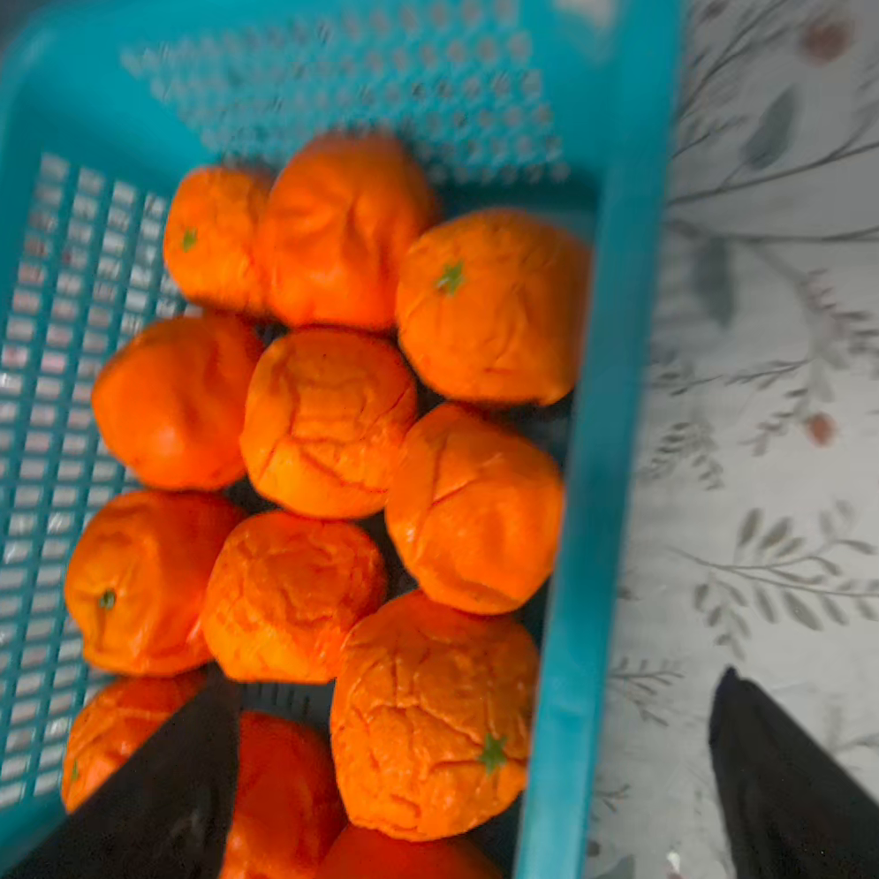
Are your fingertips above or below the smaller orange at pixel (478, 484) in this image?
below
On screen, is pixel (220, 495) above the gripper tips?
yes
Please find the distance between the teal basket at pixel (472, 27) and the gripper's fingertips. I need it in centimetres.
19.1
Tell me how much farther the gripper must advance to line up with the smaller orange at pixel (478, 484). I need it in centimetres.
8.8
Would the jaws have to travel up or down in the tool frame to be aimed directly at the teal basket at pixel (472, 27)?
up
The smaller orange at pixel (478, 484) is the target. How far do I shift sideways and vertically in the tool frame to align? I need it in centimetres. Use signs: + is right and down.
(-0.3, 2.1)
